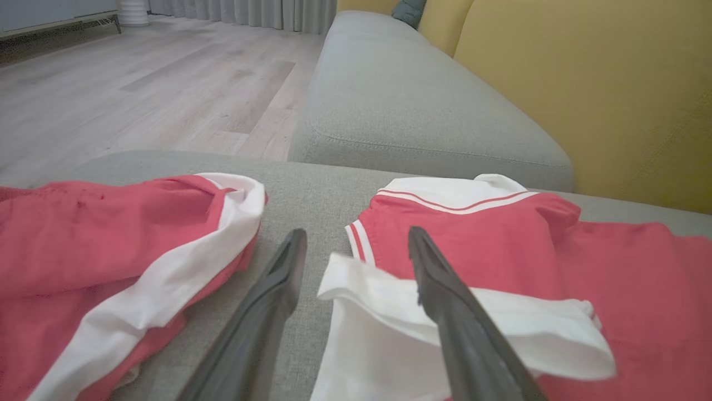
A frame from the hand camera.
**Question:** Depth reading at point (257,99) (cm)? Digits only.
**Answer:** 138.9

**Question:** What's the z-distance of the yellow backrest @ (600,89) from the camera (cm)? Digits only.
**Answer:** 52.1

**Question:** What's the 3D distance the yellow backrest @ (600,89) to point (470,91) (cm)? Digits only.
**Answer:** 25.9

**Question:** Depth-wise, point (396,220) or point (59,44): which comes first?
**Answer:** point (396,220)

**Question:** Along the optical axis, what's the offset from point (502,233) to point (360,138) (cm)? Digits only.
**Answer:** 25.1

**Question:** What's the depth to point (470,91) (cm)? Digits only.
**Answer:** 66.7

